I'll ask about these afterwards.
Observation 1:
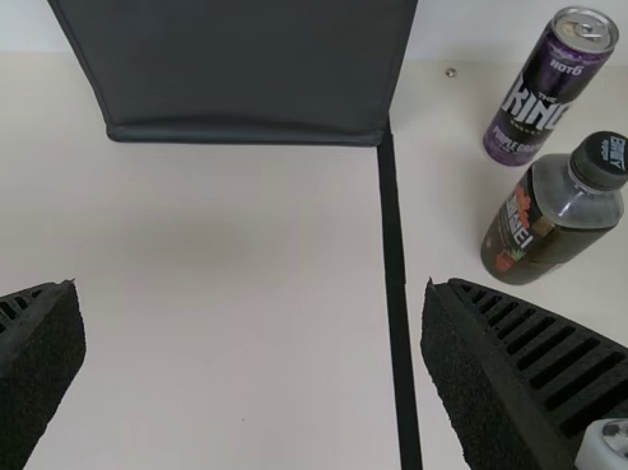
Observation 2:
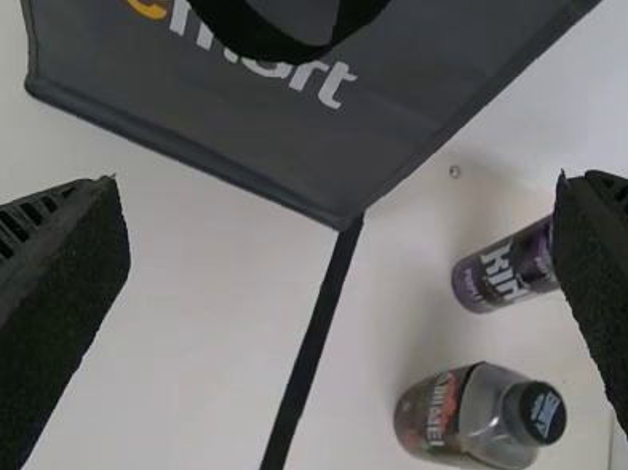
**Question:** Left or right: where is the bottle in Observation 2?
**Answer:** right

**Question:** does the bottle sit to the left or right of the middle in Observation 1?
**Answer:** right

